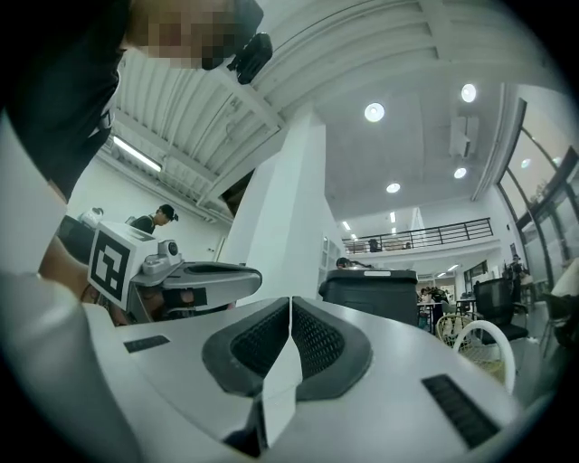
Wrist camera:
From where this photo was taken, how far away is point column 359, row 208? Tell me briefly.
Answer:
The estimated depth of point column 359, row 208 from the camera is 18.7 feet.
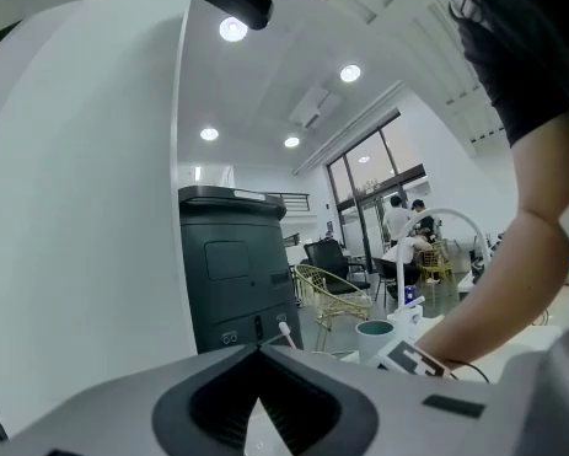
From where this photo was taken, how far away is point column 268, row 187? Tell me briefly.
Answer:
The estimated depth of point column 268, row 187 from the camera is 22.2 feet.
